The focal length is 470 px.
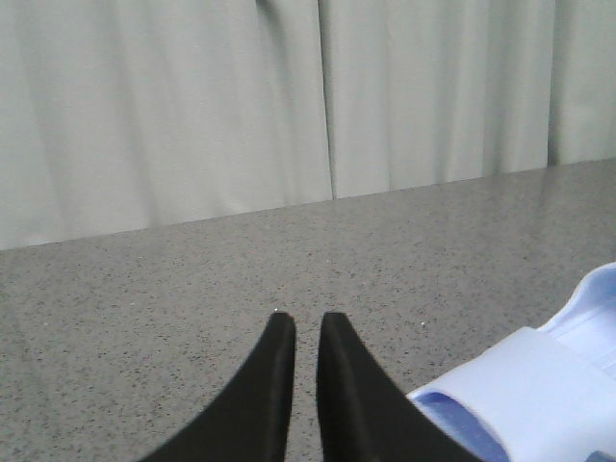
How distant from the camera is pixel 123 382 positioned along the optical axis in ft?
1.14

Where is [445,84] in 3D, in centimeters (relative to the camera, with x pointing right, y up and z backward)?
(20.3, 19.0, -70.9)

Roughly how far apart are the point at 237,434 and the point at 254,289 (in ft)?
1.32

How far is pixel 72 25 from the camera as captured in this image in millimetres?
517

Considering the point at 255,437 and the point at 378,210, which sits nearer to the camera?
the point at 255,437

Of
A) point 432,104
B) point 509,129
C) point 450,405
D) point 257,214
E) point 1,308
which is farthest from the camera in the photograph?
point 509,129

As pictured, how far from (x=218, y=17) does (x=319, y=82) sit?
148 mm

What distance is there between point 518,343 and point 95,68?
508 millimetres

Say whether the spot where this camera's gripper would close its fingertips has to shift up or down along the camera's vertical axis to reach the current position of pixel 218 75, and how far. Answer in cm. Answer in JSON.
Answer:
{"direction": "up", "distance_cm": 20.3}

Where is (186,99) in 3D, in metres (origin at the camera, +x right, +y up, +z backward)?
(-0.154, 0.142, -0.601)

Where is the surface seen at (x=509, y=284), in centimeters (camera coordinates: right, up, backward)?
(19.1, -6.9, -45.5)

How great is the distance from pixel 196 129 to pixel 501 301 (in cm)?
41.3

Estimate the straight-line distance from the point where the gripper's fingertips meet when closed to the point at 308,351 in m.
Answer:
0.27

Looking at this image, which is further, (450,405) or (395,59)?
(395,59)

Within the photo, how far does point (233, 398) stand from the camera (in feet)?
0.25

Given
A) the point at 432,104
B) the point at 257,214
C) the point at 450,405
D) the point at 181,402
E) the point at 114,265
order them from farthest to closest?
the point at 432,104 → the point at 257,214 → the point at 114,265 → the point at 181,402 → the point at 450,405

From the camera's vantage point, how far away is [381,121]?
0.68 m

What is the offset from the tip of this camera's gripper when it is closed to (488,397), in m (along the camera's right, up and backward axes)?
(0.091, -0.060, -0.125)

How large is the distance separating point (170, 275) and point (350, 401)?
0.45m

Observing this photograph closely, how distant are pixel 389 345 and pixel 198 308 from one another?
175mm

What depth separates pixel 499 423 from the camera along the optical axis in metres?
0.23

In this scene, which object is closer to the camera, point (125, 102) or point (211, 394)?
point (211, 394)

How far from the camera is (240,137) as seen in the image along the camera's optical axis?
2.044 feet

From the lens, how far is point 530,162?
0.80 m

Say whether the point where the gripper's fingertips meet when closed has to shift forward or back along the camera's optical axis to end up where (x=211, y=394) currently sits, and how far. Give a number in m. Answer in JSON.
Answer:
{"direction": "forward", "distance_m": 0.217}

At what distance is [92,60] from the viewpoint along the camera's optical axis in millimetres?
538

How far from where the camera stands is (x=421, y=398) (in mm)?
273
